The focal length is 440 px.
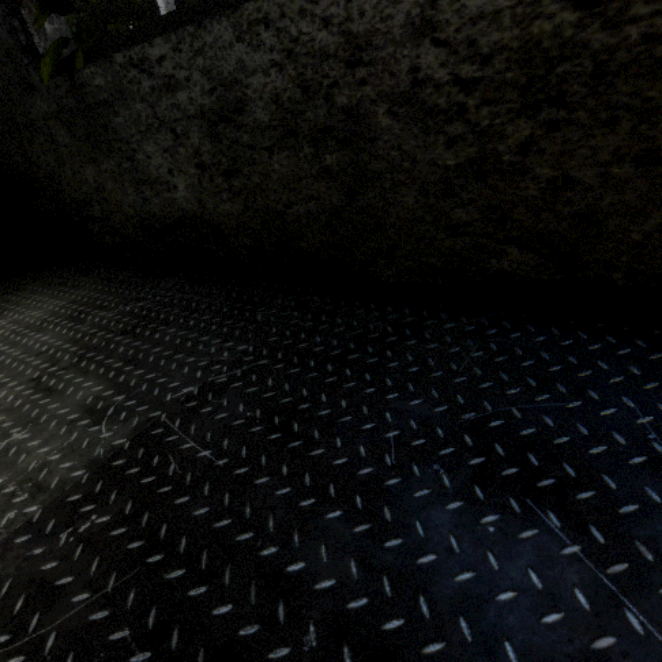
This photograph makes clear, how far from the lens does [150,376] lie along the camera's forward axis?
1.42 meters

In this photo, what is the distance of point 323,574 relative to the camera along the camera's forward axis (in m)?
0.73

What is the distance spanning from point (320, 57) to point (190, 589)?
4.54ft

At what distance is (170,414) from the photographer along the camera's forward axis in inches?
47.8

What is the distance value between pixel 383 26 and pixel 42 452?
145 centimetres

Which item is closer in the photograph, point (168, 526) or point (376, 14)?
point (168, 526)

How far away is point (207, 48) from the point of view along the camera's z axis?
1518 millimetres

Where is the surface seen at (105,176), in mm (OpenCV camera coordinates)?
(-1124, -754, 2216)

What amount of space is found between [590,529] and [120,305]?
6.52 feet

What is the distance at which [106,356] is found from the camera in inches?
63.2

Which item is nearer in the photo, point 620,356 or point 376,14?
point 620,356

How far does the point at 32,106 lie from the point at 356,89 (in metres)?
1.90

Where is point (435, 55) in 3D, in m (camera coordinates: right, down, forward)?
(0.26, -0.67, 1.16)

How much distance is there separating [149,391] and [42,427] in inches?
12.7

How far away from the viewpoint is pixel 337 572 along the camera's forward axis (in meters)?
0.72

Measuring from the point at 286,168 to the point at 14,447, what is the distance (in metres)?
1.23

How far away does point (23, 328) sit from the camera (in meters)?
2.00

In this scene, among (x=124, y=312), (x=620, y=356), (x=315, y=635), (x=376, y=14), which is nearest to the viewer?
(x=315, y=635)

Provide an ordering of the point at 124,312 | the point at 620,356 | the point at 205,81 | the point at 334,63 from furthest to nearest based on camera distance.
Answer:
the point at 124,312 > the point at 205,81 > the point at 334,63 > the point at 620,356

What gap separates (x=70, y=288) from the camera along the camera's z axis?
241 centimetres

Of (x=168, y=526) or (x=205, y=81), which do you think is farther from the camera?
(x=205, y=81)

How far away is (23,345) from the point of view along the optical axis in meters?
1.84

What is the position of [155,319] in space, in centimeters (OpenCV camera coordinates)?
(-74, -4, 182)
